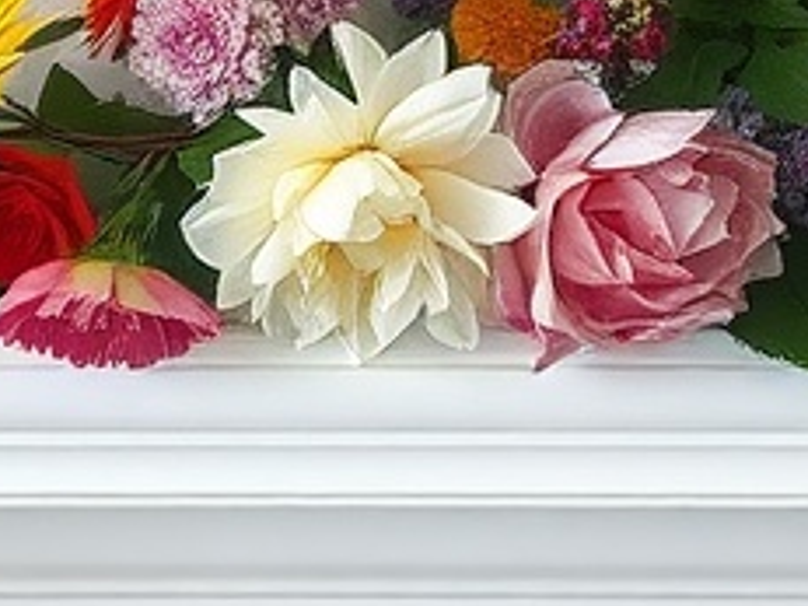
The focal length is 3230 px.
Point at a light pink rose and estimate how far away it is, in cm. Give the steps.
Pixel: (627, 218)
Edge pixels: (508, 134), (778, 274)
Apparent size = √((778 − 508)² + (274 − 134)²) = 304 px
Physical size ≈ 7.7 cm
Distance from the camera = focal length × physical size ÷ apparent size = 3230 × 7.7 ÷ 304 = 81.8 cm
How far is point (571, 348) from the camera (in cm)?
83.2
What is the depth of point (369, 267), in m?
0.82
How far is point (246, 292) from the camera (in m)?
0.83
